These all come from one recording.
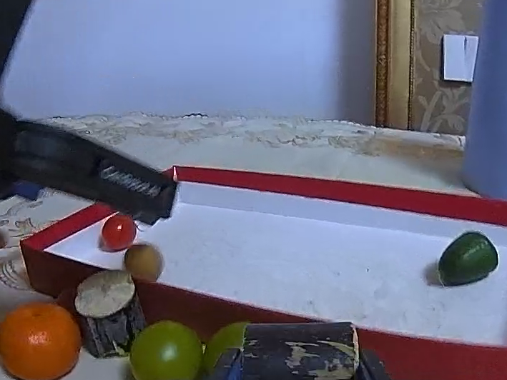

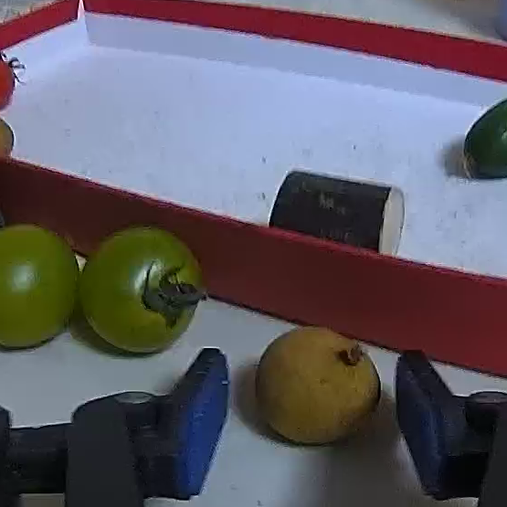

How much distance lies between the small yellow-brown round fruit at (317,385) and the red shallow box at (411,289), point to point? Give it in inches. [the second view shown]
1.6 inches
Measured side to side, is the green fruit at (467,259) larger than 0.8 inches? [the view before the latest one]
Yes
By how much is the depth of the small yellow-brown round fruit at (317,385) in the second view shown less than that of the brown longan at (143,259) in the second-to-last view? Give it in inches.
6.8 inches
